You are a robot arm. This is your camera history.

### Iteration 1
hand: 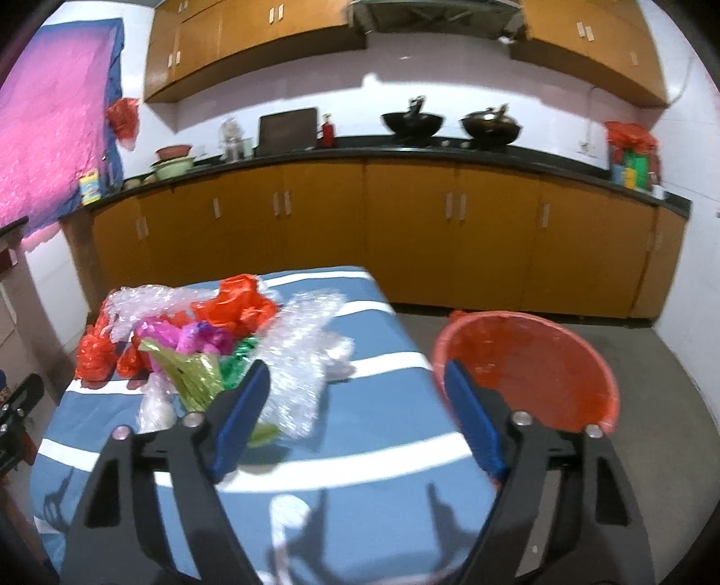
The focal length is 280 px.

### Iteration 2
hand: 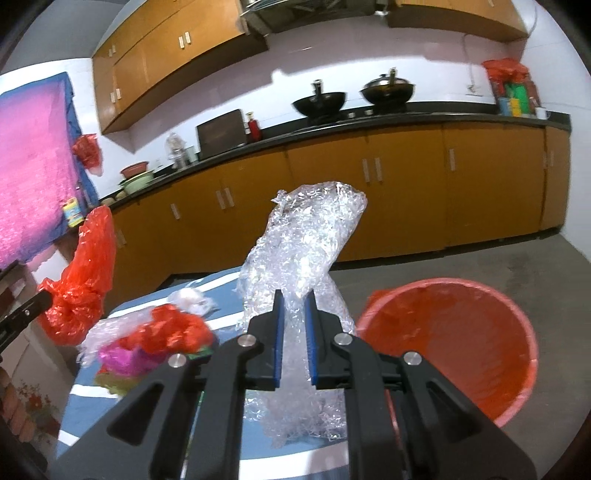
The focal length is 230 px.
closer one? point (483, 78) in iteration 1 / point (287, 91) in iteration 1 point (483, 78) in iteration 1
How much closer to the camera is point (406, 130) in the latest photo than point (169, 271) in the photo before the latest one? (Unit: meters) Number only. 0.53
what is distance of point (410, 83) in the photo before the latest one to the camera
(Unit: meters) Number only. 1.27
